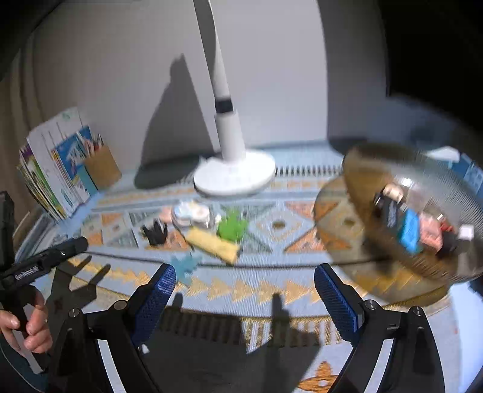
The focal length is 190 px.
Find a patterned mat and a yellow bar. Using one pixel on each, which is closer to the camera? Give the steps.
Patterned mat: at (272, 287), depth ≈ 18.0 cm
Yellow bar: at (213, 245), depth ≈ 21.9 cm
Compare the depths: 18.0 < 21.9
Answer: patterned mat
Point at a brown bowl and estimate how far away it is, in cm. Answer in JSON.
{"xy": [362, 236], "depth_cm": 20.3}
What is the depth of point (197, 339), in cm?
14.6
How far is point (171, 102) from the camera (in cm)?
35.2
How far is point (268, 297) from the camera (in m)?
0.17
